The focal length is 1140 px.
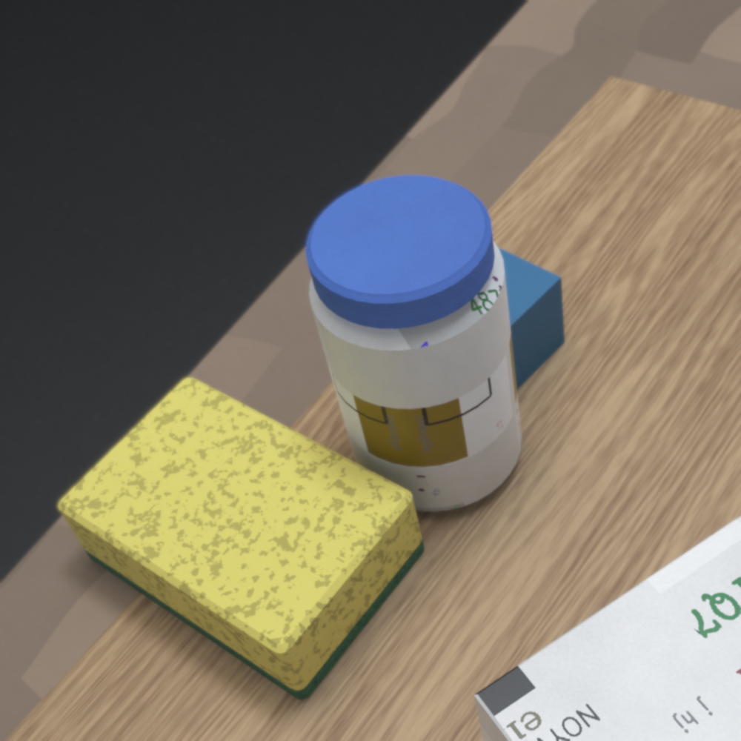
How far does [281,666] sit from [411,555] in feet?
0.217

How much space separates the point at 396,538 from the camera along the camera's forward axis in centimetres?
38.9

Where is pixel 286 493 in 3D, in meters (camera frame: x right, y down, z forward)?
(-0.029, 0.043, 0.396)

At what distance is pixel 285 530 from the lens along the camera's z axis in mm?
385

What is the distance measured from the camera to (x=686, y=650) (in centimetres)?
31.6

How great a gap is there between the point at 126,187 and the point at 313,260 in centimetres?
166.2

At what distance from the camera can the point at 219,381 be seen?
1.595 feet

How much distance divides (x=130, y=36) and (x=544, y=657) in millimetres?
2156

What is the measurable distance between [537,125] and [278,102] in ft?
5.035

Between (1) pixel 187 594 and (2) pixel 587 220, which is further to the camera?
(2) pixel 587 220

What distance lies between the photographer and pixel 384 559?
1.274 ft

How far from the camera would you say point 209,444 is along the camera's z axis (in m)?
0.416

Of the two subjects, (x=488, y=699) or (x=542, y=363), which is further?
(x=542, y=363)

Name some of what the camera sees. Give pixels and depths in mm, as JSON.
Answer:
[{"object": "sponge", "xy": [247, 532], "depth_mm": 387}]

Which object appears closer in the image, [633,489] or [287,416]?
[633,489]

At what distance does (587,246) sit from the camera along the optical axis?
504 millimetres

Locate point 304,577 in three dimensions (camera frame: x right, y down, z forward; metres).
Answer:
(-0.021, 0.067, 0.372)

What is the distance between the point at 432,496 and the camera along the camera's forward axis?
40.9 cm
